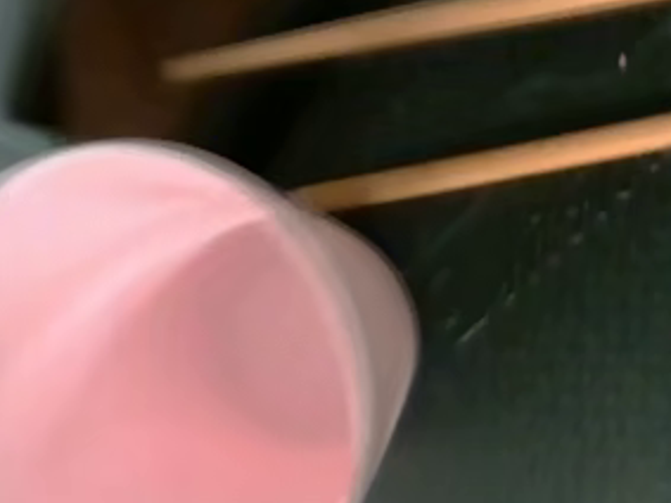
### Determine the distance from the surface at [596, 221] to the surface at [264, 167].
around 8.0 cm

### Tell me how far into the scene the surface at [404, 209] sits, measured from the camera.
around 18.6 cm

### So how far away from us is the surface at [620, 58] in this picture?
around 17.0 cm

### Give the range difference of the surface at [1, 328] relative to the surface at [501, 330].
around -5.1 cm

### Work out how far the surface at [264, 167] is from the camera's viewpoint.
around 19.4 cm

